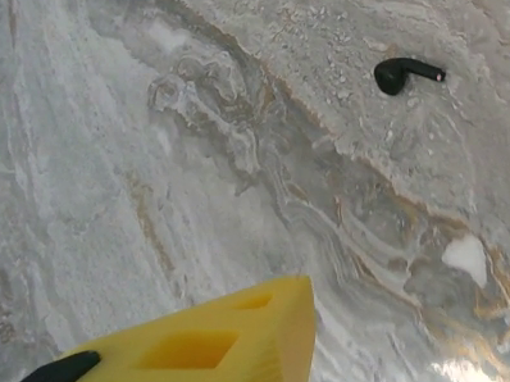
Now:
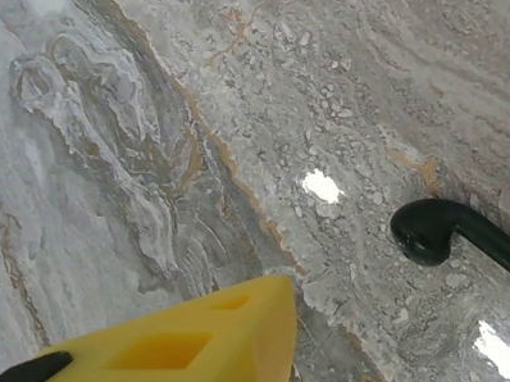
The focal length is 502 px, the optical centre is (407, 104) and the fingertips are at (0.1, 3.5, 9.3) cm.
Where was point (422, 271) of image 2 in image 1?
[395, 104]
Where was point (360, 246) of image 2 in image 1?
[363, 105]
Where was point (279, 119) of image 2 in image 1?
[313, 55]
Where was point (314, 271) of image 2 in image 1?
[340, 131]
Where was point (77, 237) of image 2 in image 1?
[193, 179]
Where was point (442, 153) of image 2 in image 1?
[395, 40]
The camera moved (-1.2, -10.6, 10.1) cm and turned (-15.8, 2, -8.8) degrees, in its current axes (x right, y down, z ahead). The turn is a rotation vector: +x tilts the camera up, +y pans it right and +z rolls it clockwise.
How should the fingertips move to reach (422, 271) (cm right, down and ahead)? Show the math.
In image 1: (395, 104)
Lens distortion: small
With the camera's turn undone = (395, 104) rotated by (15.8, -2, 8.8) degrees = (388, -41)
Parallax in y = -41 - 271 = -312 px
Pixels from centre = -41 - 104 = -145 px
Depth = (focal length * move down - pixels from centre * move ahead) / parallax = (502 * (-10.6) - (-145) * 10.1) / (-312) = (-5321.2 - (-1464.5)) / (-312) = -3856.7 / (-312) = 12.4 cm
Right of the camera = (x - centre x) * depth / focal length = (422 - 407) * 12.4 / 502 = 0.4 cm
Down from the camera = (y - centre y) * depth / focal length = (271 - 104) * 12.4 / 502 = 4.1 cm
Offset = (right, down, depth) - fingertips = (0.4, 4.1, 12.4) - (0.1, 3.5, 9.3) = (0.3, 0.6, 3.1) cm
Between the fingers? no
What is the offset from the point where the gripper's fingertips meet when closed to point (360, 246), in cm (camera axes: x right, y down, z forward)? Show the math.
In image 1: (363, 105)
Lens distortion: small
With the camera's turn undone = (363, 105) rotated by (15.8, -2, 8.8) degrees = (354, -45)
Parallax in y = -45 - 246 = -291 px
Pixels from centre = -45 - 104 = -149 px
Depth = (focal length * move down - pixels from centre * move ahead) / parallax = (502 * (-10.6) - (-149) * 10.1) / (-291) = (-5321.2 - (-1504.9)) / (-291) = -3816.3 / (-291) = 13.1 cm
Right of the camera = (x - centre x) * depth / focal length = (360 - 407) * 13.1 / 502 = -1.2 cm
Down from the camera = (y - centre y) * depth / focal length = (246 - 104) * 13.1 / 502 = 3.7 cm
Offset = (right, down, depth) - fingertips = (-1.2, 3.7, 13.1) - (0.1, 3.5, 9.3) = (-1.3, 0.2, 3.8) cm
Between the fingers? no
